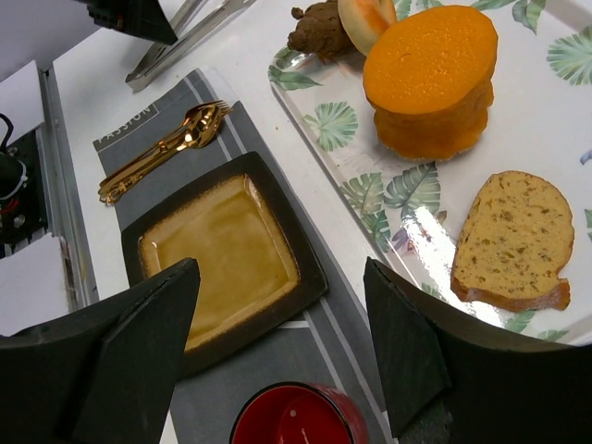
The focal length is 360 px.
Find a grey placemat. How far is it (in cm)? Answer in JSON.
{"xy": [324, 346], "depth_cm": 33.4}
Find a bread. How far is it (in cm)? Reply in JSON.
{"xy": [514, 245], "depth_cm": 29.4}
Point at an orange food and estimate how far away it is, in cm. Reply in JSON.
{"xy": [428, 68], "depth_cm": 30.7}
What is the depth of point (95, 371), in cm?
6.9
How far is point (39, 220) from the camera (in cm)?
52.0
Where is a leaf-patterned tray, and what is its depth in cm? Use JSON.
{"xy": [410, 205], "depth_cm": 35.9}
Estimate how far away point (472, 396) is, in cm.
6.3
